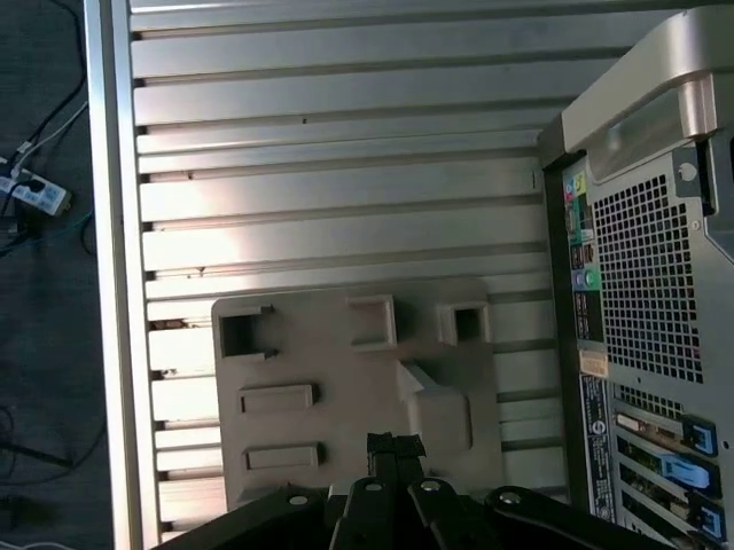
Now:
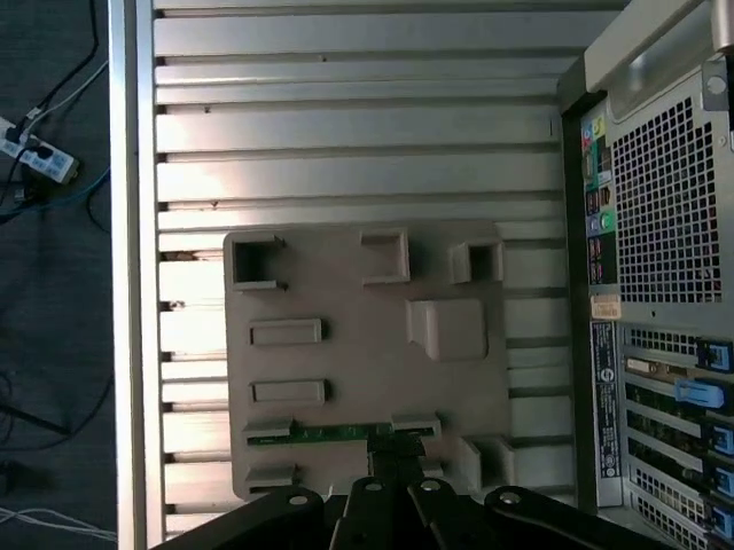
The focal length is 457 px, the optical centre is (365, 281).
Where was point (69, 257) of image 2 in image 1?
[65, 289]
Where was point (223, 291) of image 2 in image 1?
[213, 359]
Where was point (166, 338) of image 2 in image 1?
[159, 407]
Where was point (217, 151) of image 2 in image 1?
[202, 218]
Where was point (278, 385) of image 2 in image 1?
[271, 452]
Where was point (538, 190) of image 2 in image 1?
[523, 242]
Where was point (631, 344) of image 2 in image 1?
[620, 398]
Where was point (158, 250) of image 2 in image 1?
[147, 319]
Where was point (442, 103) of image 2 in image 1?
[424, 160]
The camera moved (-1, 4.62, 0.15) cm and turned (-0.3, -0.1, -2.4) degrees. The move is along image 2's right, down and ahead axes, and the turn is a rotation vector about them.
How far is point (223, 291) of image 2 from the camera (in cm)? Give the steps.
In image 1: (213, 359)
Lens distortion: small
Without the rotation = (213, 359) rotated by (0.3, 0.1, 2.4) degrees = (211, 350)
Disparity in y = 350 - 291 = 59 px
Pixels from centre = 350 - 281 = 69 px
Depth = (focal length * move down - pixels from centre * move ahead) / disparity = (457 * 4.62 - 69 * 0.15) / 59 = (2111.34 - 10.35) / 59 = 2100.99 / 59 = 35.6 cm
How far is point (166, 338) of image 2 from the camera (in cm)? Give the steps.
In image 1: (159, 407)
Lens distortion: small
Without the rotation = (159, 407) rotated by (0.3, 0.1, 2.4) degrees = (155, 396)
Disparity in y = 396 - 338 = 58 px
Pixels from centre = 396 - 281 = 115 px
Depth = (focal length * move down - pixels from centre * move ahead) / disparity = (457 * 4.62 - 115 * 0.15) / 58 = (2111.34 - 17.25) / 58 = 2094.09 / 58 = 36.1 cm
